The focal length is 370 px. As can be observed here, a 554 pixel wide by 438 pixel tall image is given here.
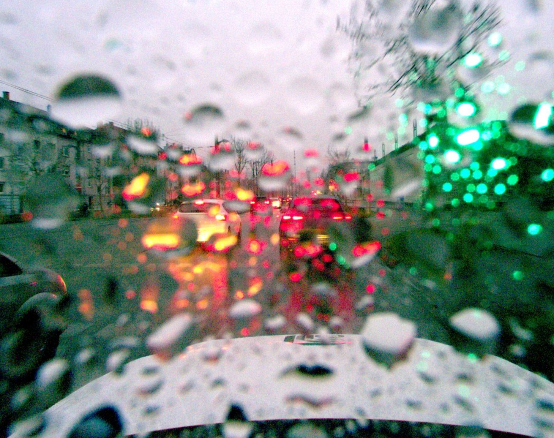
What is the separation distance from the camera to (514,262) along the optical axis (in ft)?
22.4

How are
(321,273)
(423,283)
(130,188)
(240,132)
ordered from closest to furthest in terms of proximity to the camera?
(423,283)
(321,273)
(240,132)
(130,188)

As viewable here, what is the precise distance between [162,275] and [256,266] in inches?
137

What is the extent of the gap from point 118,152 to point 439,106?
279 ft

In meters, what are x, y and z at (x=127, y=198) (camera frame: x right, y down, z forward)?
(-31.53, -4.48, 82.10)

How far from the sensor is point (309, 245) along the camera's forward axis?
27.2ft

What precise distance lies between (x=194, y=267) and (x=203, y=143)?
2518 cm

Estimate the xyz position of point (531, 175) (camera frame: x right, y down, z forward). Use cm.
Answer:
(2019, -337, 2724)

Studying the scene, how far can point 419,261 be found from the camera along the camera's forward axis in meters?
8.15

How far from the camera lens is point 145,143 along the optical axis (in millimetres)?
42691

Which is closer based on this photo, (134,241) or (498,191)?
(134,241)

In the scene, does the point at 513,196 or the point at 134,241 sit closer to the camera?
the point at 134,241

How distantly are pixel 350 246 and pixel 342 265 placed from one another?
1.48 ft

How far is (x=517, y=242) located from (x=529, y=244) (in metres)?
0.43

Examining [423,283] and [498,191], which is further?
[498,191]

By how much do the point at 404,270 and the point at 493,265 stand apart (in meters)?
1.67

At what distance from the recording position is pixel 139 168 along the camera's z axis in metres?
42.8

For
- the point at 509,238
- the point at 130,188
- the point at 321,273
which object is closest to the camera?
the point at 321,273

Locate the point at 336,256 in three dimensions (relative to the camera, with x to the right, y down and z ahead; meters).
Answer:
(1.39, 0.81, 8.24)

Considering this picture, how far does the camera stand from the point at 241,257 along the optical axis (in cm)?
1058

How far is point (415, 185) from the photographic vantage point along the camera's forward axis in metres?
34.2

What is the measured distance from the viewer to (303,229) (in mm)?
8307

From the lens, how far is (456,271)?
21.8 feet
